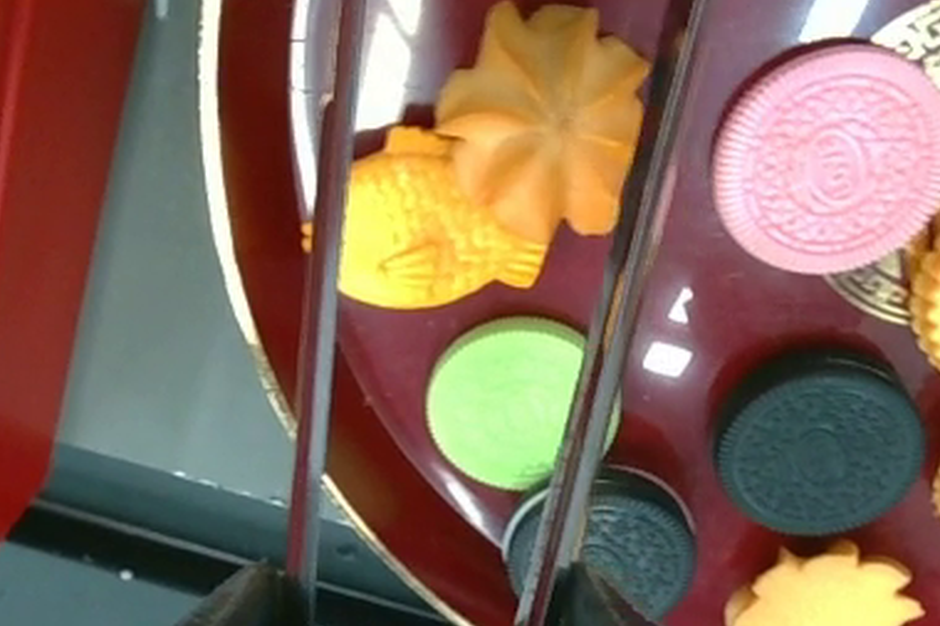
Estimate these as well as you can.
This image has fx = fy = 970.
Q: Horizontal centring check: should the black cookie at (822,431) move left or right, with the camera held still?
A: left
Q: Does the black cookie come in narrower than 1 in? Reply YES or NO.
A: NO.
